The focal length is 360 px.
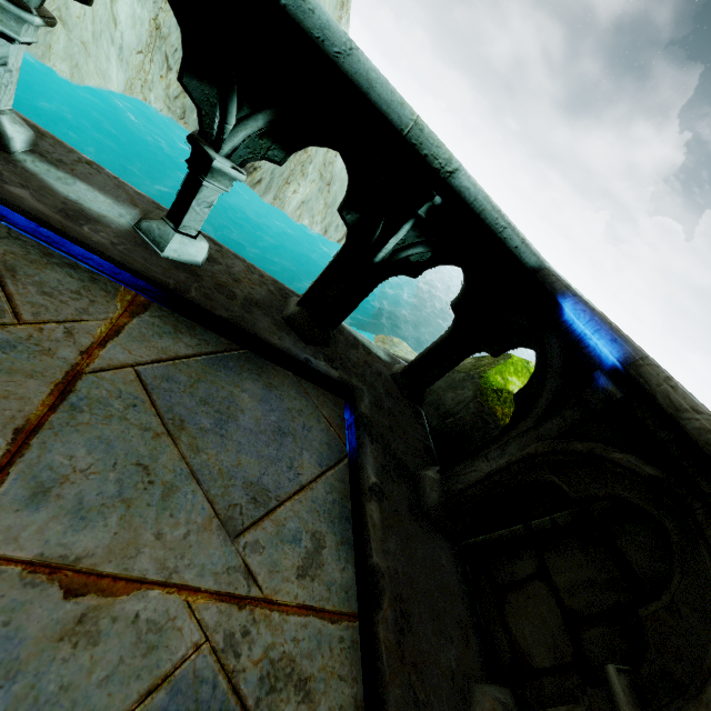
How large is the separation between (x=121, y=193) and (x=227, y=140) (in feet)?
2.52

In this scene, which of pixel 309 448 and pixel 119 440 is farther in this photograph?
pixel 309 448

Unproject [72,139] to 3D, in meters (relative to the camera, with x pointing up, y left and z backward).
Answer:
(8.77, 11.48, -14.43)

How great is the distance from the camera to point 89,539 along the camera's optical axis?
103 centimetres

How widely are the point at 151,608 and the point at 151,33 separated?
905 inches

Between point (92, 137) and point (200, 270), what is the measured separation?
18838mm

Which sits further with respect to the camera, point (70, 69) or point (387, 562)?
point (70, 69)

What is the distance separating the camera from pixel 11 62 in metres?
1.46

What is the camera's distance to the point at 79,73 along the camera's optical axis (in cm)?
1384

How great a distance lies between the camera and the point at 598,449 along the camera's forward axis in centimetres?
150

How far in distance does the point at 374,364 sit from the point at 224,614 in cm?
182

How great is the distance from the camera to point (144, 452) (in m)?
1.29

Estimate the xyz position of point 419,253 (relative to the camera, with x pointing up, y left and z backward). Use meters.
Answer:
(0.59, -0.37, -2.07)

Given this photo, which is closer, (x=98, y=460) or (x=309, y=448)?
(x=98, y=460)

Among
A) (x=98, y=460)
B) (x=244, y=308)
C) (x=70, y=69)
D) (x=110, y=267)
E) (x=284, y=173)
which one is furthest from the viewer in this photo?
(x=284, y=173)

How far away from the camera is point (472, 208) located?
71.1 inches

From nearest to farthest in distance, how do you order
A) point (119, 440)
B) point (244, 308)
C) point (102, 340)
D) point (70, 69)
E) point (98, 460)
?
1. point (98, 460)
2. point (119, 440)
3. point (102, 340)
4. point (244, 308)
5. point (70, 69)

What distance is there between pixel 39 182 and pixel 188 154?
68.0ft

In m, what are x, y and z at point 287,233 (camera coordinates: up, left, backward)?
(7.14, 4.01, -20.86)

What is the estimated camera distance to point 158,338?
5.44ft

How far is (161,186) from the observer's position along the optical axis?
58.5ft

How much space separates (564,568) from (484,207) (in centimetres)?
173

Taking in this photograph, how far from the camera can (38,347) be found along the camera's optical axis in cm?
128
